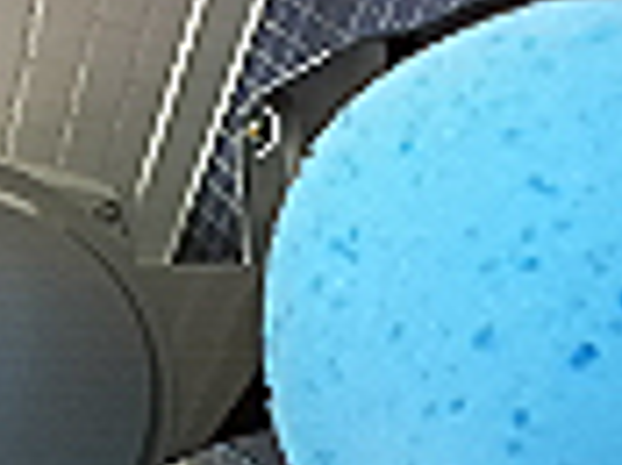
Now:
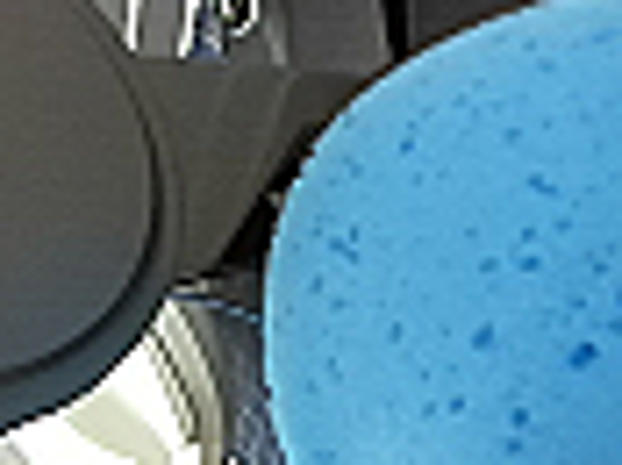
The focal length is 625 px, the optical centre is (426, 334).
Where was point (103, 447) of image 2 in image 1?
out of view
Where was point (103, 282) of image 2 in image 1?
out of view
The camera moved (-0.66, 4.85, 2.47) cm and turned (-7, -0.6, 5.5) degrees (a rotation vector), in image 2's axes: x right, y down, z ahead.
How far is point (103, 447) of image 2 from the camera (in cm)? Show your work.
Match in image 1: out of view, so can't triangulate
Depth: about 83.7 cm
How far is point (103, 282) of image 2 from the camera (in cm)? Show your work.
Match in image 1: out of view, so can't triangulate
Depth: about 15.3 cm
